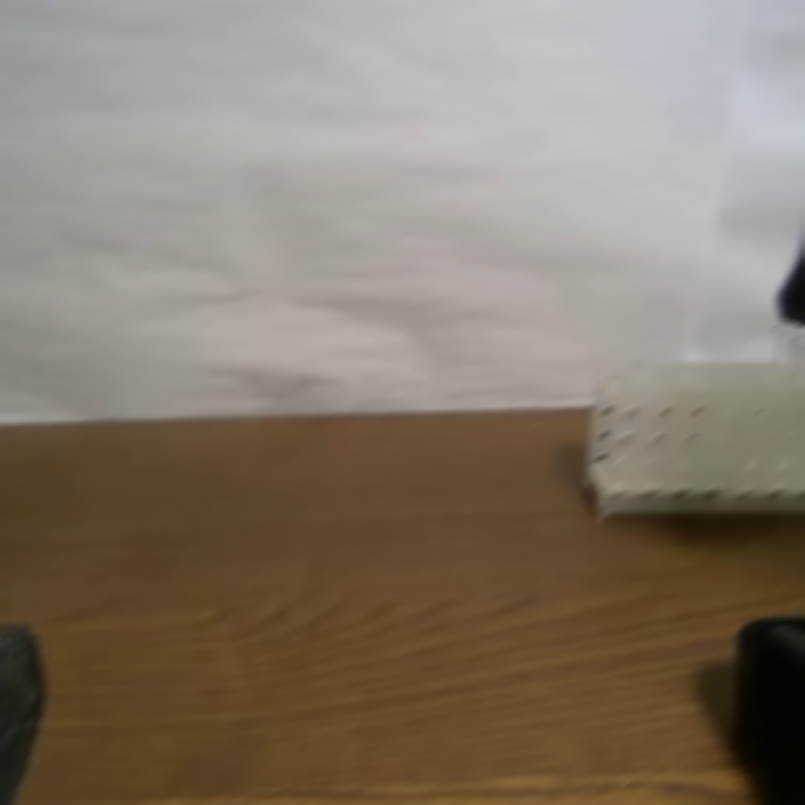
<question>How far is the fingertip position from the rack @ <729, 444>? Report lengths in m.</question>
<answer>0.449 metres</answer>
